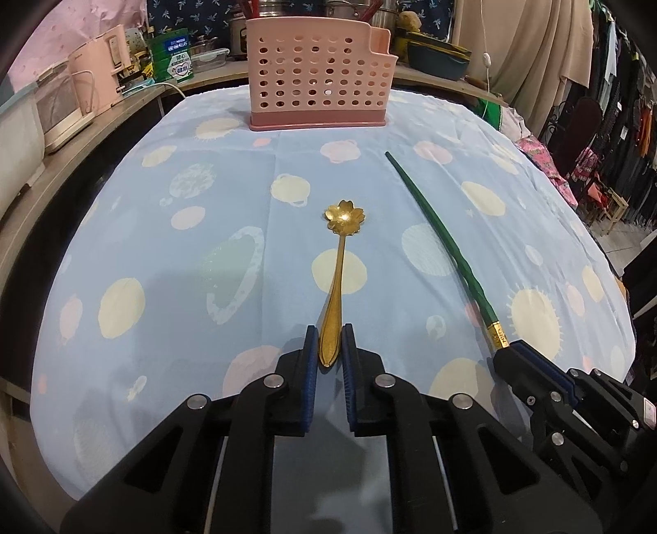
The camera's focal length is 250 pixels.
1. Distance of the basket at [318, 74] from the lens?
23 cm
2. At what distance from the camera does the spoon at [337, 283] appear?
15 cm
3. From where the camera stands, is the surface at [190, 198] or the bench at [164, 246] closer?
the bench at [164, 246]
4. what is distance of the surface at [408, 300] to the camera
15 cm
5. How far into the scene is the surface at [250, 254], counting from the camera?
16 cm
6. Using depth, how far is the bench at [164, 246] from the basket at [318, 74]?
24 cm
